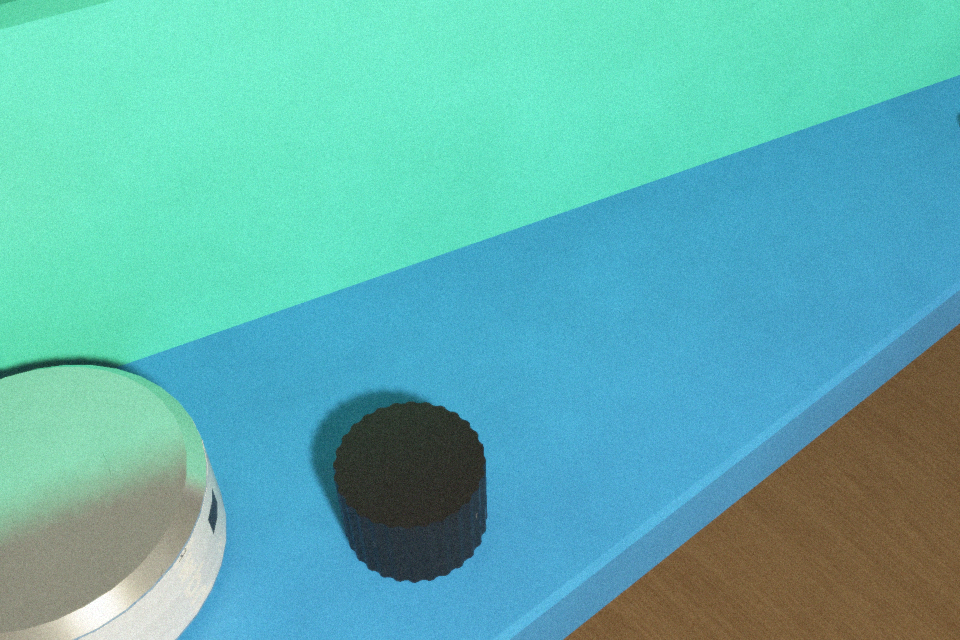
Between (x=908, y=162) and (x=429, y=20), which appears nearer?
(x=429, y=20)

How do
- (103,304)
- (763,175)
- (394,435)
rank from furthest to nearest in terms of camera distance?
(763,175) → (103,304) → (394,435)

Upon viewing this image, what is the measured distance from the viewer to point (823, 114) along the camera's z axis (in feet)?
1.35

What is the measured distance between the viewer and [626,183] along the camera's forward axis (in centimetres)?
39.0

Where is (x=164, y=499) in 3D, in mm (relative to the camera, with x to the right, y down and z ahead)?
(-77, 44, 269)

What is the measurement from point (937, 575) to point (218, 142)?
114.9cm

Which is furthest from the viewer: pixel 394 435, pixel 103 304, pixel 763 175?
pixel 763 175

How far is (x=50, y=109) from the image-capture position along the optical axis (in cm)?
27.4

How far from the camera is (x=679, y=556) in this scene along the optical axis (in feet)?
4.12

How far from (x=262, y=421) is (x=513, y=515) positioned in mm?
81

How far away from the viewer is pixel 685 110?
377 millimetres

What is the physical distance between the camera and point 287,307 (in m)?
0.36

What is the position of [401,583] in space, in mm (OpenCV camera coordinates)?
(-21, 69, 292)

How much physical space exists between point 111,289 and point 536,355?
0.13 metres

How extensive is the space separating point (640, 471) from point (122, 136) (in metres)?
0.17

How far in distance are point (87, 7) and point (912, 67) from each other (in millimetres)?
300

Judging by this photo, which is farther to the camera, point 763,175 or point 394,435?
point 763,175

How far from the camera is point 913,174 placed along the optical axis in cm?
39.5

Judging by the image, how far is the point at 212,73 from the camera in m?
0.29

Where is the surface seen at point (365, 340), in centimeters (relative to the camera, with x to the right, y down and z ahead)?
(-3.6, 0.6, 34.8)

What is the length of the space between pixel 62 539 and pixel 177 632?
0.04 m

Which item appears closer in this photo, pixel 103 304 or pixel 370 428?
pixel 370 428

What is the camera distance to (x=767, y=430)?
1.059ft
